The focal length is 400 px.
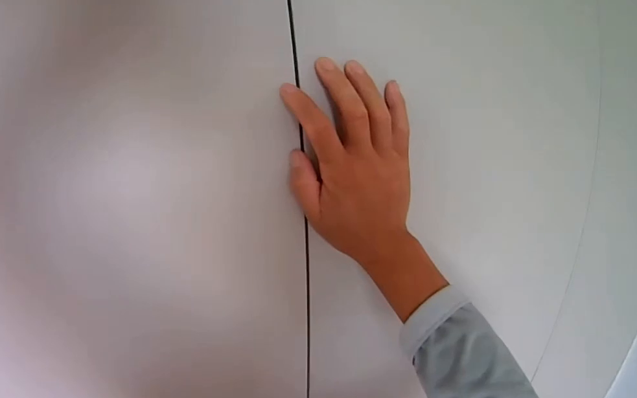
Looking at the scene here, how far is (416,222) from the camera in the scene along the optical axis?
375 millimetres

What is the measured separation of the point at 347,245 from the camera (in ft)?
1.144

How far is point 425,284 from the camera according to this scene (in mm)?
331

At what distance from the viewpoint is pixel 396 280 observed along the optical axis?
33.6 cm

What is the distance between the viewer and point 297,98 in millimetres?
316

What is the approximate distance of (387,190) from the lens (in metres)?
0.342

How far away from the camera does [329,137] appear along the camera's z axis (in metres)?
0.317

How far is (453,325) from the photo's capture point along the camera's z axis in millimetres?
302

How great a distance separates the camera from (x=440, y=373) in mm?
290
